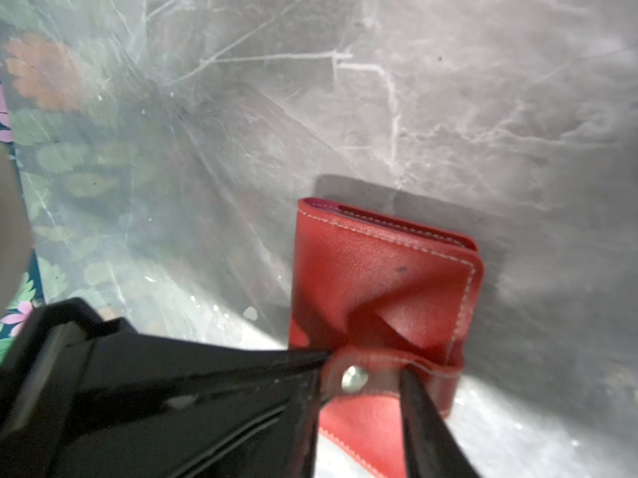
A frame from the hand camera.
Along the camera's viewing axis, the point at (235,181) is 160 mm out.
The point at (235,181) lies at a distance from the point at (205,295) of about 87 mm.
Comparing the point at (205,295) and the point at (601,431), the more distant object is the point at (205,295).
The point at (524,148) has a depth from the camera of 74 mm.
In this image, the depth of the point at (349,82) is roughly 105 mm.
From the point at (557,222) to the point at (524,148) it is 24 mm.
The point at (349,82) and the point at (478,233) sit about 74 mm from each other.
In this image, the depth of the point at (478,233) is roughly 86 mm.
